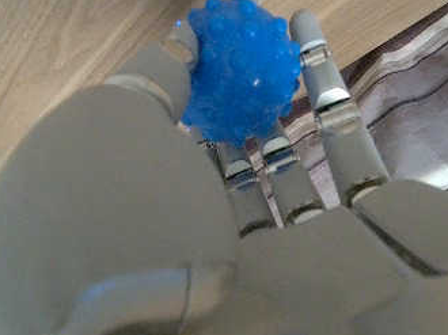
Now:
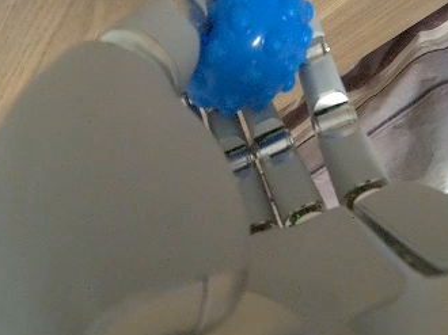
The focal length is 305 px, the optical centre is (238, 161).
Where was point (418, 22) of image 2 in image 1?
[383, 44]
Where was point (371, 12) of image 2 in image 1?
[334, 38]
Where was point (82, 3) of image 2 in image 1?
[47, 37]
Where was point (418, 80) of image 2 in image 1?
[381, 100]
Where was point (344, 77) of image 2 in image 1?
hidden
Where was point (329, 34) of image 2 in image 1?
hidden
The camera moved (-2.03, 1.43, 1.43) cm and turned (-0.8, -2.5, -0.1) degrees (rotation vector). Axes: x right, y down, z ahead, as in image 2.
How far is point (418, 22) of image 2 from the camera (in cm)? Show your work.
Match in image 1: (383, 44)
Lens distortion: small, but non-square pixels can throw off triangulation
Depth by eye ≈ 43.5 cm
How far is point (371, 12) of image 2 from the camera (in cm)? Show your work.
Match in image 1: (334, 38)
Lens distortion: small, but non-square pixels can throw off triangulation
Depth by eye ≈ 35.5 cm
